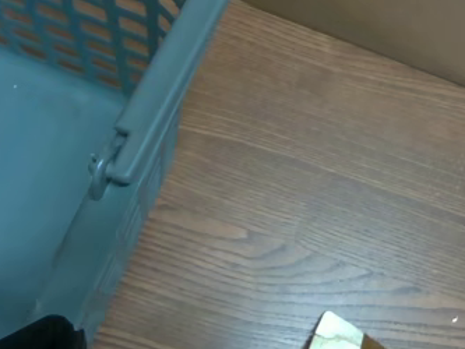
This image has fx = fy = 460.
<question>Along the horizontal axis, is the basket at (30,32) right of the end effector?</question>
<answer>No.</answer>
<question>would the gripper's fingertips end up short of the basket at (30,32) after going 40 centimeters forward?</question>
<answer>No.</answer>
